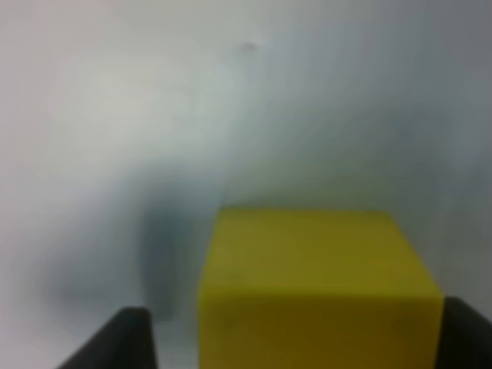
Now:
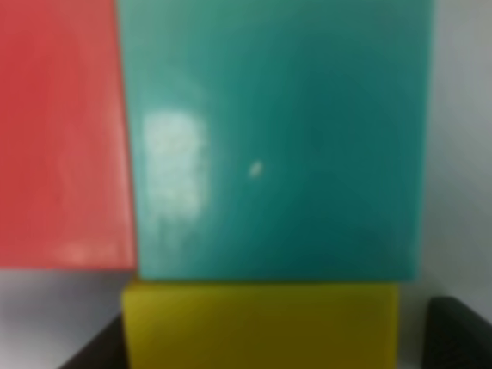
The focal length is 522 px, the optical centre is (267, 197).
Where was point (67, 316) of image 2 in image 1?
out of view
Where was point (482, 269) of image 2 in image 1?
out of view
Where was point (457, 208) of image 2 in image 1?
out of view
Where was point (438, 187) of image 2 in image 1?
out of view
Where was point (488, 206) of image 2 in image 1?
out of view
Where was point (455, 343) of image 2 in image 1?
on the gripper
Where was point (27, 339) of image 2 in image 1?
out of view
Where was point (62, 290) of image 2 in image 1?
out of view
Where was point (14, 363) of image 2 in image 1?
out of view
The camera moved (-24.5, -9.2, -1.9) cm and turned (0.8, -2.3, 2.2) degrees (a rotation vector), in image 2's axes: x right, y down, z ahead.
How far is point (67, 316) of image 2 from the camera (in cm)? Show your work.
Match in image 1: out of view, so can't triangulate
Depth ≈ 11.2 cm
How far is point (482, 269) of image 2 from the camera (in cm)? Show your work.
Match in image 1: out of view, so can't triangulate
Depth ≈ 10.8 cm
